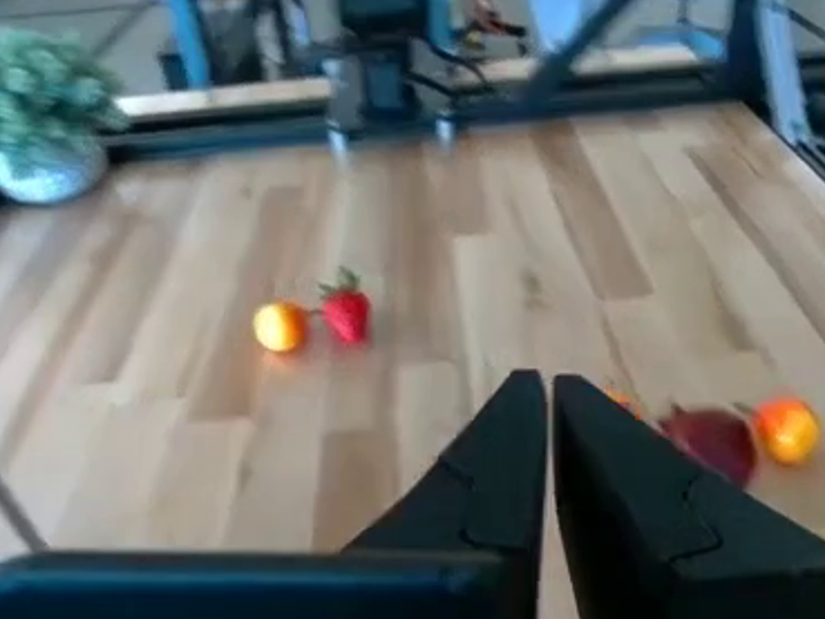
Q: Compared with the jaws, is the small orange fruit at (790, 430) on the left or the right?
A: Right
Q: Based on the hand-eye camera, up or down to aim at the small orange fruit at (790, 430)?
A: Down
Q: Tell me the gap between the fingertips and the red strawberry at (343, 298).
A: About 37.4 cm
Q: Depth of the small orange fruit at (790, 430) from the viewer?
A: About 36.1 cm
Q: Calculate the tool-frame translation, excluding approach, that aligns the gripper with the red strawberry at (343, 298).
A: Left 9.9 cm, then down 10.9 cm
